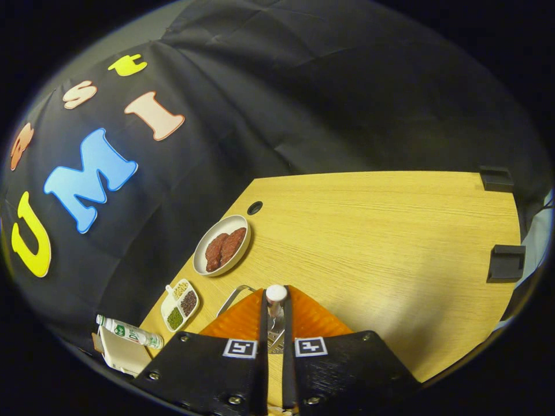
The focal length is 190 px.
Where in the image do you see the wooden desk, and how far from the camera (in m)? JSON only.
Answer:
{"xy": [383, 242], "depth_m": 0.236}

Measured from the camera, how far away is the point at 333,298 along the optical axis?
219 mm

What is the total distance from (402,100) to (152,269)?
1.088m

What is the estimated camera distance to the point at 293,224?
388 millimetres

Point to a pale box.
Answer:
(120, 352)

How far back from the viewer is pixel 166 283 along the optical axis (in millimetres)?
583

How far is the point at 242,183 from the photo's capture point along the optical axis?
2.729 feet

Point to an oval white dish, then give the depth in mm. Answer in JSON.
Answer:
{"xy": [222, 244], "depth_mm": 434}

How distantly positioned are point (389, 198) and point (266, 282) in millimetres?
274

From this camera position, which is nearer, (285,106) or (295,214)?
(295,214)

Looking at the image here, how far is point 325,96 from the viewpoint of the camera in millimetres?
557

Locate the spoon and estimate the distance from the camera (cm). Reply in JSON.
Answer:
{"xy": [276, 300], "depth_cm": 11.2}

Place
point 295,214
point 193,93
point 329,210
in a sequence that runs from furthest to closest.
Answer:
point 193,93 → point 295,214 → point 329,210

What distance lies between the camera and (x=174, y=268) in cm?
61.7

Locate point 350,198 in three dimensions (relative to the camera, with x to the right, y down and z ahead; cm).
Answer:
(14.1, -2.2, 34.6)

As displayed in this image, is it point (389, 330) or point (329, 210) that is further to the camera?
point (329, 210)

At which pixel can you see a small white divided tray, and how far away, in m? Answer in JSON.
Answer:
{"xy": [180, 306], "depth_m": 0.343}

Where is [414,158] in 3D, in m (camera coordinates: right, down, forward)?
(0.499, -0.215, 0.539)

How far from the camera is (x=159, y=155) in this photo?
1.949 ft

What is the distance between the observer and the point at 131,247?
511 millimetres

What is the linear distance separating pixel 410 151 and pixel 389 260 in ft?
1.824

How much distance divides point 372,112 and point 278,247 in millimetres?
589
